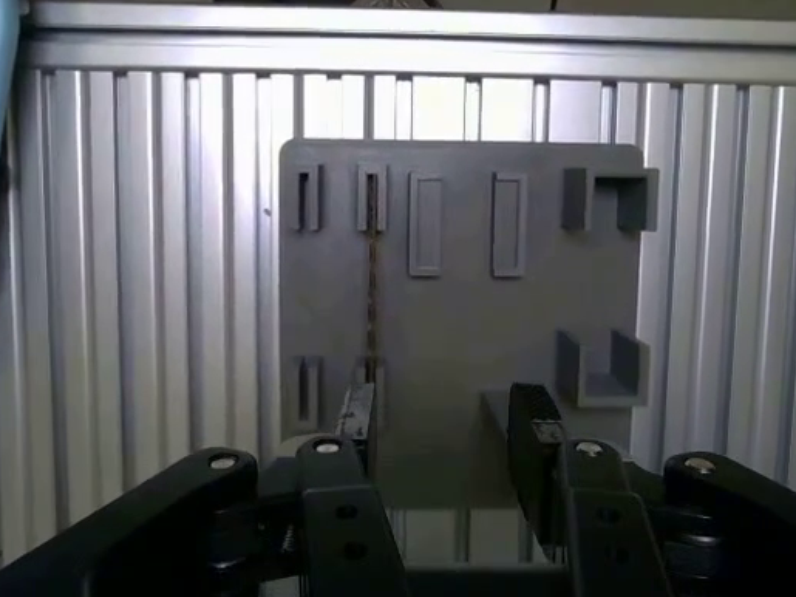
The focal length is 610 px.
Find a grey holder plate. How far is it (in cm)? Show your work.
Position in the image: (509, 263)
Edges: (468, 144), (468, 504)
Span in pixels = 504 - 144 = 360 px
Physical span: about 21.3 cm
Distance from the camera = focal length * physical span / span in pixels = 610 * 21.3 / 360 = 36.1 cm
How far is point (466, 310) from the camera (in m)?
0.349
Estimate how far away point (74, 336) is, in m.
0.350
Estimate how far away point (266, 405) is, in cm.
35.8
